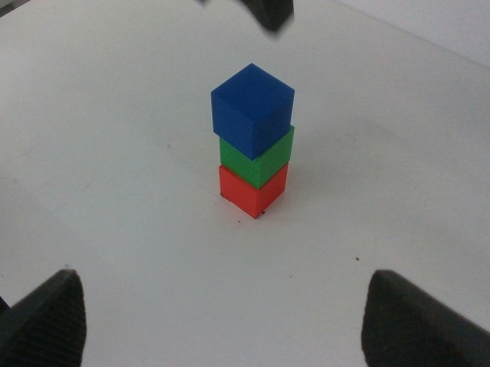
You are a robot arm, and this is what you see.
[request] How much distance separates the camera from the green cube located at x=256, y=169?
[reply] around 41.7 cm
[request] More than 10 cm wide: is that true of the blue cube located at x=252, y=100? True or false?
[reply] false
